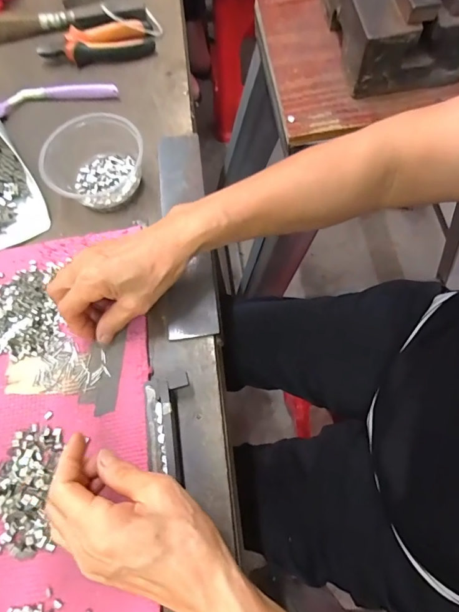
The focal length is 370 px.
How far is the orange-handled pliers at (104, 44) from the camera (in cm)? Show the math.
Opposite edges: (36, 50), (154, 39)
Actual size across the view ≈ 15.9 cm
Size in pixels = √((154 − 36)² + (50 − 39)²) = 119 px
Distance from the camera = focal length × actual size ÷ size in pixels = 370 × 15.9 ÷ 119 = 49.4 cm
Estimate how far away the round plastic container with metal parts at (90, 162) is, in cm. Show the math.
Opposite edges: (38, 161), (142, 161)
Actual size across the view ≈ 11.4 cm
Size in pixels = 142 − 38 = 104 px
Distance from the camera = focal length × actual size ÷ size in pixels = 370 × 11.4 ÷ 104 = 40.6 cm
